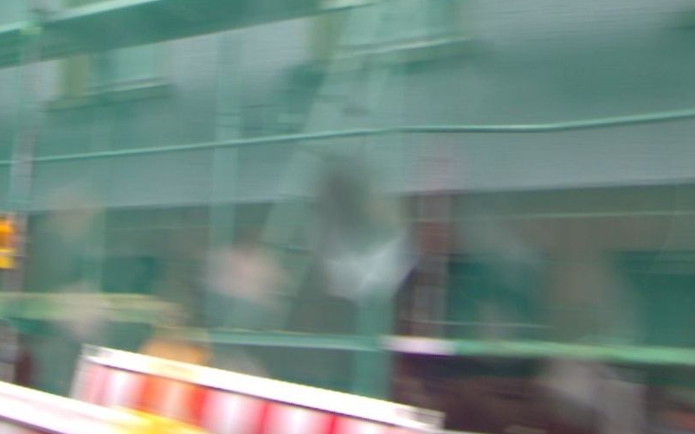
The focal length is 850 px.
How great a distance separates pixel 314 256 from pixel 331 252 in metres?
0.14

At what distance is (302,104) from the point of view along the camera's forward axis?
5764 mm

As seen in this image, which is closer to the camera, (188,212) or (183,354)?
(183,354)

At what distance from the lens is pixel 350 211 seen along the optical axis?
515cm

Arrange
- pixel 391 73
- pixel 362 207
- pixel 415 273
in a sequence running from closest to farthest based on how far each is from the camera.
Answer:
pixel 391 73 → pixel 362 207 → pixel 415 273

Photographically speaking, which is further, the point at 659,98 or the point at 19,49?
the point at 19,49

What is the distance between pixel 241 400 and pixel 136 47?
2191mm

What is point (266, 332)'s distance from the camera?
480 cm

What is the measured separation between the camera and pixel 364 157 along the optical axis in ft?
18.0

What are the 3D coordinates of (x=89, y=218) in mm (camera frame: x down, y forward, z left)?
(6, 6083, 1876)

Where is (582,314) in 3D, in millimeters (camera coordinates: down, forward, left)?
(488, 4495, -1202)

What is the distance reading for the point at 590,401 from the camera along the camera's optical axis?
4.63 m

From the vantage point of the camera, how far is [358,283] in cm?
513

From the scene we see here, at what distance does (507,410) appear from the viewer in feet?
16.2

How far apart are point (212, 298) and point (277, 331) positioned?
0.44 metres

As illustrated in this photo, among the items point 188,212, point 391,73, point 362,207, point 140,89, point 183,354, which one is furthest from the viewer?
point 140,89

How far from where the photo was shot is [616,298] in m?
4.86

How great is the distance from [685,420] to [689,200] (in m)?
1.29

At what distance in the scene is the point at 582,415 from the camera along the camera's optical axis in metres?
4.67

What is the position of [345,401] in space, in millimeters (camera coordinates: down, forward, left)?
(884, 4192, 13)

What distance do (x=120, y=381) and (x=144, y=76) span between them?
1.94 metres

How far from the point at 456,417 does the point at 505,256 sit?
1.25 meters

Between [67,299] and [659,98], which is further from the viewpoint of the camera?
[67,299]
